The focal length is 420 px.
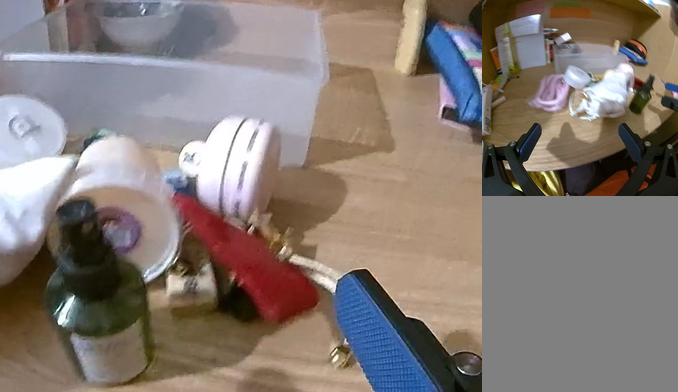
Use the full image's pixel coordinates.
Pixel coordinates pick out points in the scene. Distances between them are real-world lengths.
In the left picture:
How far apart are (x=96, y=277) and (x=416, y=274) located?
187 millimetres

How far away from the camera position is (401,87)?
16.70 inches

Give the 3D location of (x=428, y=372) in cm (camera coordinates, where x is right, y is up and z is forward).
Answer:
(3.7, -3.4, 7.1)

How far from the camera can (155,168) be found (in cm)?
22.9

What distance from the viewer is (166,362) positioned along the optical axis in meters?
0.187

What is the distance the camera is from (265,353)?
0.195 metres

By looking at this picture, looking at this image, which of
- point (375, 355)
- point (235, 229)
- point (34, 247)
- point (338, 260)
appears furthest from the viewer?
point (338, 260)

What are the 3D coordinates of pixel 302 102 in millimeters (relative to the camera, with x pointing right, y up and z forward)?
(42, 60, 273)

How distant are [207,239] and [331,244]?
101 millimetres

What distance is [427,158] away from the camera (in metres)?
0.328

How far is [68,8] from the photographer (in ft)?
1.218

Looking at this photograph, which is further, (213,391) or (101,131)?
(101,131)

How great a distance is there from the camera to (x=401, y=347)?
0.263ft

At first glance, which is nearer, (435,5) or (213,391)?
(213,391)

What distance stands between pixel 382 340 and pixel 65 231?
0.098 m

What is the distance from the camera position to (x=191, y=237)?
9.39 inches

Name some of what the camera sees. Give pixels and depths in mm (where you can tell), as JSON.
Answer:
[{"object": "pink round case", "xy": [243, 164], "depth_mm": 220}, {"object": "tipped white cup", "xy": [127, 205], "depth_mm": 189}, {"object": "clear plastic bin", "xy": [164, 75]}, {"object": "dark green spray bottle", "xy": [100, 310], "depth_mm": 143}, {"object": "round white lid", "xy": [22, 127], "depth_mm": 257}]

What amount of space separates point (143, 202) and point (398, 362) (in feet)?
0.456
